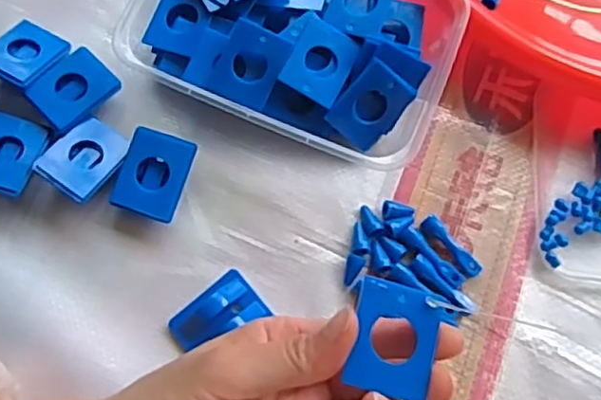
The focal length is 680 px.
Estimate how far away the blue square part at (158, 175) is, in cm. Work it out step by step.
Endpoints: (166, 133), (137, 215)
Physical size ≈ 4.6 cm
Size in pixels = √((166 - 137)² + (215 - 133)²) = 87 px
Depth = focal length × physical size / size in pixels = 680 × 4.6 / 87 = 36.0 cm
